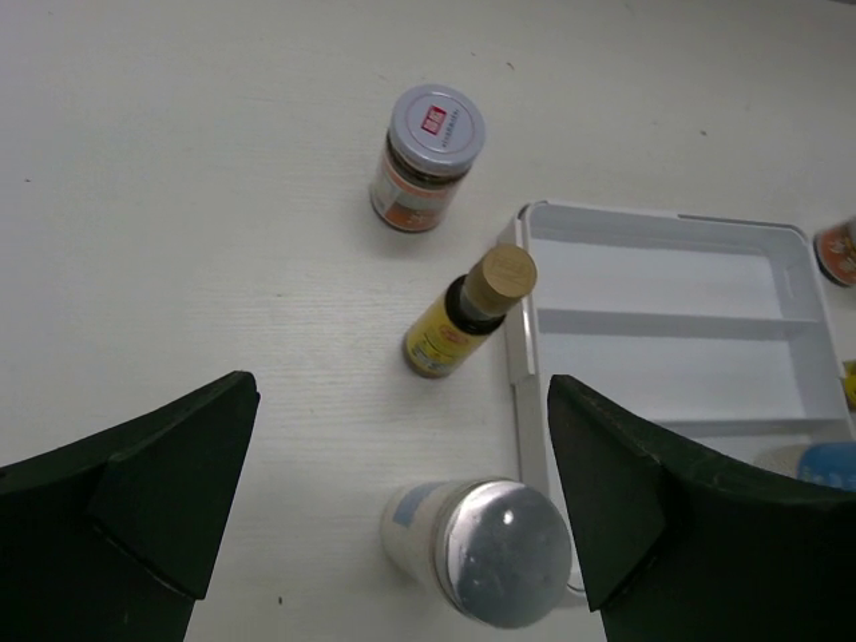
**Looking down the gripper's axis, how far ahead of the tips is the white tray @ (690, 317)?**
About 18.6 cm, forward only.

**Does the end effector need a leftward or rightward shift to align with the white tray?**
Easy: right.

